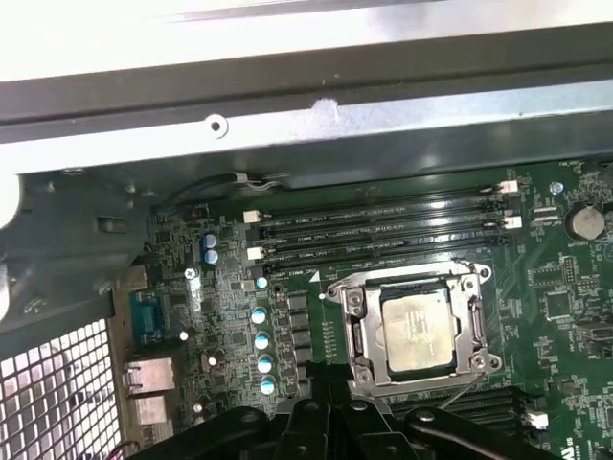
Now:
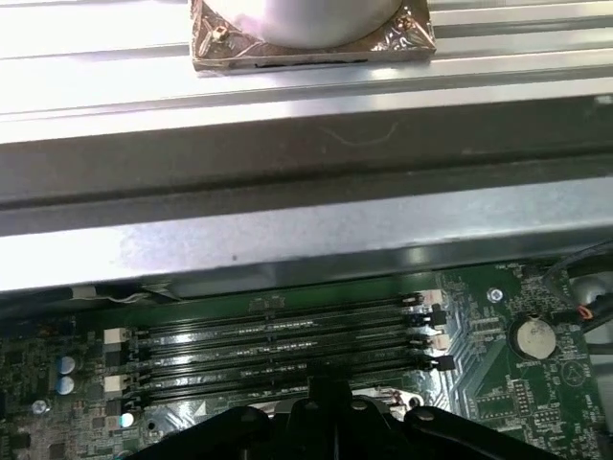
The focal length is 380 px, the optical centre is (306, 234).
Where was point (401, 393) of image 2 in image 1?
[475, 264]
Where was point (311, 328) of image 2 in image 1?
[403, 213]
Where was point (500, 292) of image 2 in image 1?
[561, 185]
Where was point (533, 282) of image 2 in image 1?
[589, 177]
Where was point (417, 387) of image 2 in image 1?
[486, 261]
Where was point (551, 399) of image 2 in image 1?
[592, 271]
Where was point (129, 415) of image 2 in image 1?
[264, 279]
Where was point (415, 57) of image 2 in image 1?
out of view
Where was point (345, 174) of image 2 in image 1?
[582, 65]
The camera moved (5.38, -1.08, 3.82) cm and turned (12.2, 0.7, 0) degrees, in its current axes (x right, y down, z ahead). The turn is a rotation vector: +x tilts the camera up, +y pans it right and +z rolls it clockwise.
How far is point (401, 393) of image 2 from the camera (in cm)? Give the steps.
Match in image 1: (475, 264)
Lens distortion: small
Corrected for the turn = (475, 264) rotated by (-12.2, -0.7, 0) degrees = (476, 348)
Shift in x = 476 − 401 = 75 px
Pixels from centre = 476 − 306 = 170 px
Depth = (focal length × move right − pixels from centre × move ahead) ÷ shift = (380 × 5.38 − 170 × 3.82) ÷ 75 = (2044.4 − 649.4) ÷ 75 = 1395 ÷ 75 = 18.6 cm
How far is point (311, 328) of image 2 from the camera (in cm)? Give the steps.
Match in image 1: (403, 213)
Lens distortion: small
Corrected for the turn = (403, 213) rotated by (-12.2, -0.7, 0) degrees = (399, 294)
Shift in x = 399 − 311 = 88 px
Pixels from centre = 399 − 306 = 93 px
Depth = (focal length × move right − pixels from centre × move ahead) ÷ shift = (380 × 5.38 − 93 × 3.82) ÷ 88 = (2044.4 − 355.26) ÷ 88 = 1689.14 ÷ 88 = 19.2 cm
